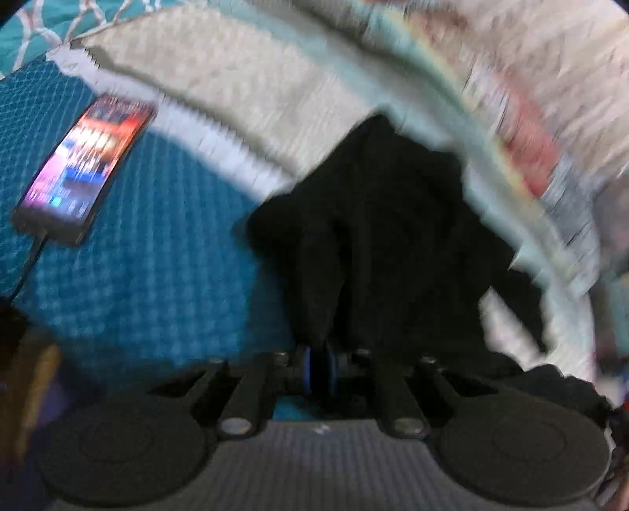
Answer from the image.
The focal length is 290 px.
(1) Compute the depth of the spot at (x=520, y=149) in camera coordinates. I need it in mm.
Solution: 569
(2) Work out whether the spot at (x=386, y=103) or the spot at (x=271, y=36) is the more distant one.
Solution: spot at (x=386, y=103)
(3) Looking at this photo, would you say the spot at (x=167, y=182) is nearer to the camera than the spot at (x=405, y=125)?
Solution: yes
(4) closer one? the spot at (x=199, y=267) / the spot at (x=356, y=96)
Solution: spot at (x=199, y=267)
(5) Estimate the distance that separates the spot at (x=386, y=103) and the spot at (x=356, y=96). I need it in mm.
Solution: 79
